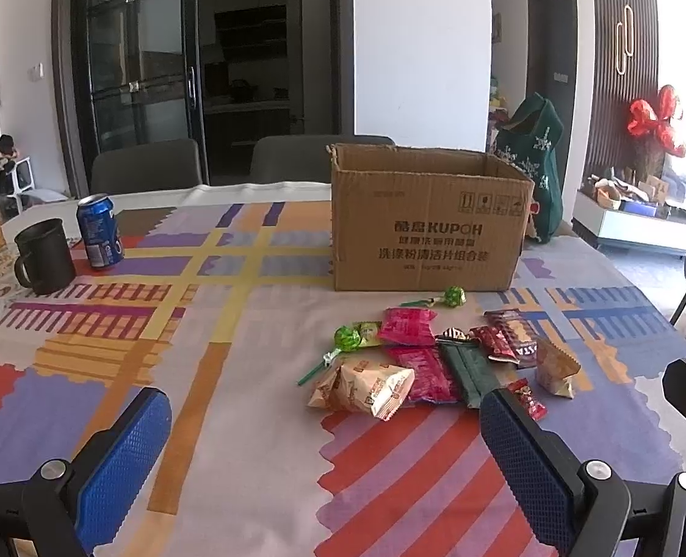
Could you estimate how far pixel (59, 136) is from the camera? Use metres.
1.51 metres
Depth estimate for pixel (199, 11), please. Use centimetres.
136 centimetres
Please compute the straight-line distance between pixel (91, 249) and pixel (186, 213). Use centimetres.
26 centimetres
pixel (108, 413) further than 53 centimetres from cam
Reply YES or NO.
NO
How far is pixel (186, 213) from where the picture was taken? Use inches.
29 inches
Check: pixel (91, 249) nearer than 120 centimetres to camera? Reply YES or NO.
YES
